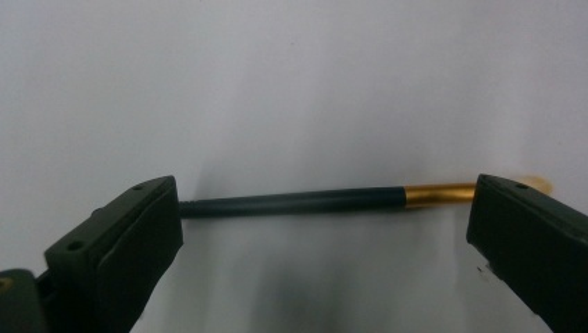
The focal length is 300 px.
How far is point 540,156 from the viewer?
112 millimetres

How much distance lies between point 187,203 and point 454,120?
0.106 meters

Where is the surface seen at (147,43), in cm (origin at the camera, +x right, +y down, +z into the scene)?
(-6.0, -5.0, 12.2)

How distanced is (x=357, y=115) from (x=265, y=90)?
37 millimetres

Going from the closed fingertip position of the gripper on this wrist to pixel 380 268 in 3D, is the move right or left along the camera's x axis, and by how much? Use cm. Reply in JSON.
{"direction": "right", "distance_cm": 2.1}

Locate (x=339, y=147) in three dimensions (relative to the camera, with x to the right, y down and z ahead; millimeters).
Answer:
(17, -7, 114)

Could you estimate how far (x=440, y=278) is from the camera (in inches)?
4.19

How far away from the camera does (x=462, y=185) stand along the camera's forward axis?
0.108 m

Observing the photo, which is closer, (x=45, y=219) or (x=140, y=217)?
(x=140, y=217)

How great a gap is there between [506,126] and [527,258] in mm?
68

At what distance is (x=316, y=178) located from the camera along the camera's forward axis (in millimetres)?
113

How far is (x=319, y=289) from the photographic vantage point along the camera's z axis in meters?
0.107

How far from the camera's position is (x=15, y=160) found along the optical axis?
0.379 feet

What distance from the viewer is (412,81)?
0.117 m

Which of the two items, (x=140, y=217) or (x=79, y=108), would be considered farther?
(x=79, y=108)

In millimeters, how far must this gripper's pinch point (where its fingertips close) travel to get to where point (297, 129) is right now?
23

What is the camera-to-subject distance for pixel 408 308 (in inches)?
4.14

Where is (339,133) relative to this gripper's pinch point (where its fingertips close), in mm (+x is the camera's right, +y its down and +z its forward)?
(7, -20, 1)

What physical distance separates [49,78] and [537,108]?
19.3 centimetres

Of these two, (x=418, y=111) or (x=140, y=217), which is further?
(x=418, y=111)

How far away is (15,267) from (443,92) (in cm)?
17.3

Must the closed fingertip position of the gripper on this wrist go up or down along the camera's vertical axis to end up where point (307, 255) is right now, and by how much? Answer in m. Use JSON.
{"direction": "down", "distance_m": 0.025}

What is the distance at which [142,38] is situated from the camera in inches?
4.81

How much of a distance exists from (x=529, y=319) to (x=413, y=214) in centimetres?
5.2

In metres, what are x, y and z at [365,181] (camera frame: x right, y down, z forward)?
(0.026, 0.005, 0.112)
